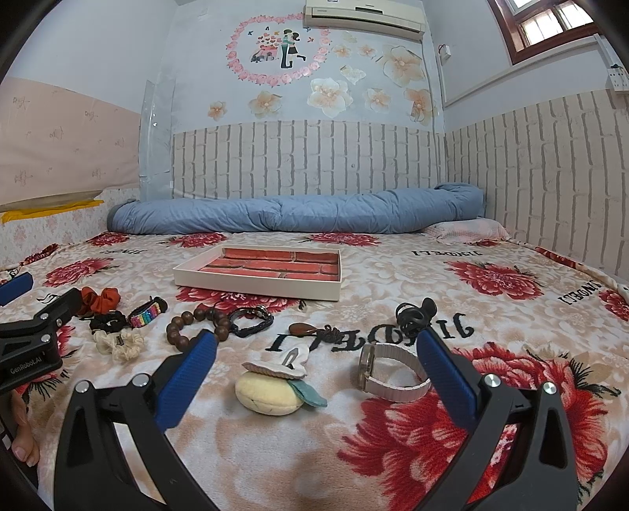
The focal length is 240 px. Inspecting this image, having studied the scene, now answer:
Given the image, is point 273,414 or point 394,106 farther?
point 394,106

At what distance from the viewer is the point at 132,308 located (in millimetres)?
324

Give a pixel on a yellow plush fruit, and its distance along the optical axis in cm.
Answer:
(269, 395), 15.2 cm

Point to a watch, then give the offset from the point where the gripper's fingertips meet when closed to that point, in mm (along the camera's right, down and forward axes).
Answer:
[393, 372], offset (79, 81, 91)

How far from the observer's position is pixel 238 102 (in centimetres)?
125.5

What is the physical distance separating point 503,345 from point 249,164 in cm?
148.1

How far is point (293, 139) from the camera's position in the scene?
134.0cm

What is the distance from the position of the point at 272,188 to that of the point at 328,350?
1288mm

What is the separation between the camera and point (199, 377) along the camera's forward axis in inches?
3.29

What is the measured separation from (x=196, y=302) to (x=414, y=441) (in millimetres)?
375

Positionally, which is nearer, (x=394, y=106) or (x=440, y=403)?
(x=440, y=403)

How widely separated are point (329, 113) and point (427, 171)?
2.386ft

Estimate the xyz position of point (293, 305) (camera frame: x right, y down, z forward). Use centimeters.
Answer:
(-3.7, 7.8, 39.5)

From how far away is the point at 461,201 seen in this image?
3.127ft

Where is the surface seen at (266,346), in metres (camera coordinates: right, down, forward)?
(-0.059, 0.106, 0.275)

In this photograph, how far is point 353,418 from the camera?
0.162 metres

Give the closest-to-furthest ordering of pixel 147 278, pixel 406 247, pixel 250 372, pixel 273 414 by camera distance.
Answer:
pixel 273 414
pixel 250 372
pixel 147 278
pixel 406 247

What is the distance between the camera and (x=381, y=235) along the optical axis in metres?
1.015

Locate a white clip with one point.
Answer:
(283,366)

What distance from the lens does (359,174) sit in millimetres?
1407
